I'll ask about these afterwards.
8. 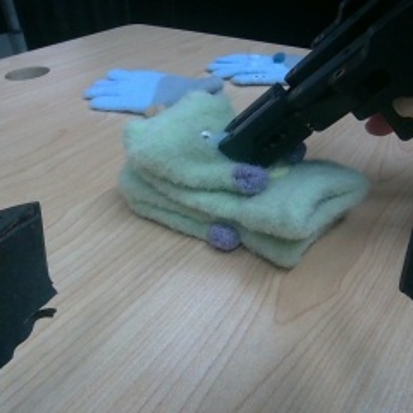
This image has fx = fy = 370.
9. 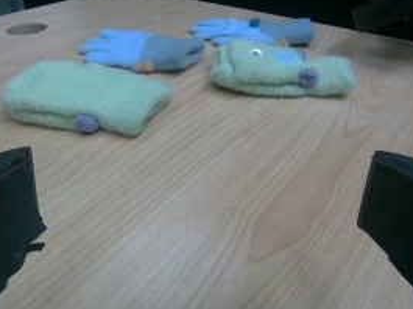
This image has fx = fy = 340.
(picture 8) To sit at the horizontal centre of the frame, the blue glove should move right.
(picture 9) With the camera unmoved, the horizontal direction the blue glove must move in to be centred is right.
